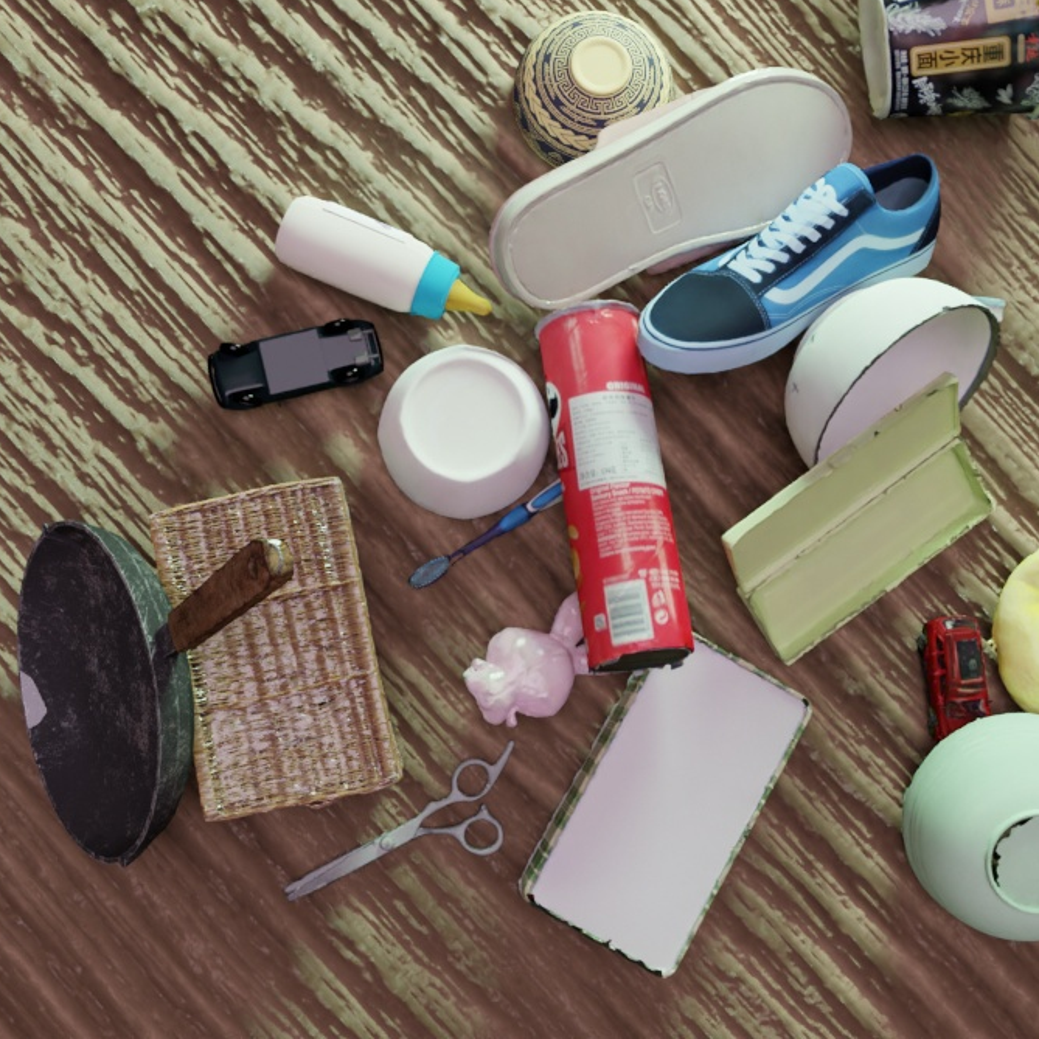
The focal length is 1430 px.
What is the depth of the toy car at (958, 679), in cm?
96.2
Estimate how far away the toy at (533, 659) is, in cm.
93.0
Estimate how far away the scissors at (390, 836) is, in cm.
92.5
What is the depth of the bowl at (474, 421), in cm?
93.2
